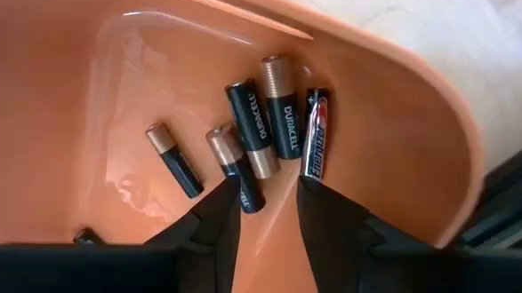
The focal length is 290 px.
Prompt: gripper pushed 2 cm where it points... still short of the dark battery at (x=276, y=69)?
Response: Yes.

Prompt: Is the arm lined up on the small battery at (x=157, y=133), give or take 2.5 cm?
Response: No.

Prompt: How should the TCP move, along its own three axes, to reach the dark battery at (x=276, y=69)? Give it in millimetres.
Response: It's 3 mm to the right, 39 mm up and 31 mm forward.

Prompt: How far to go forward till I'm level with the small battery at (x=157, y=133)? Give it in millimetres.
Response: Around 41 mm to go.

